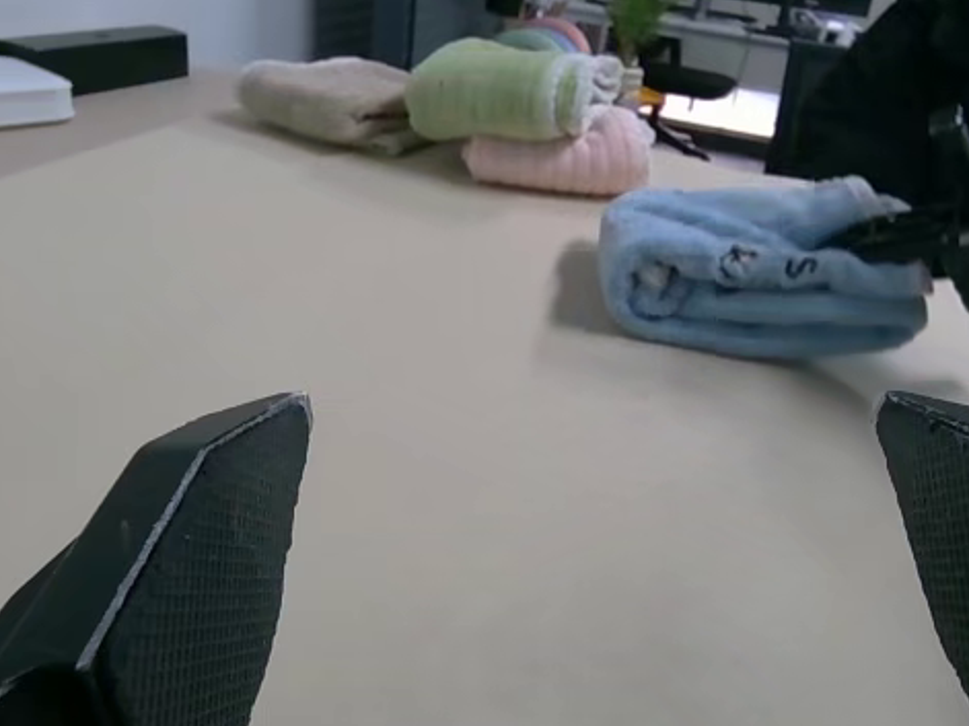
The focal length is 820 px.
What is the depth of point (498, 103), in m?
0.53
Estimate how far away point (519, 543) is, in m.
0.23
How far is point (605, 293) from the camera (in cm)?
38.0
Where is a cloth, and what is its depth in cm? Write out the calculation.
Position in the image: (712, 270)
Edge pixels: (602, 282), (890, 265)
Size in the image = √((890 − 602)² + (282 − 265)²) = 289 px
True size ≈ 12.8 cm
Distance = focal length × true size ÷ size in the image = 820 × 12.8 ÷ 289 = 36.3 cm
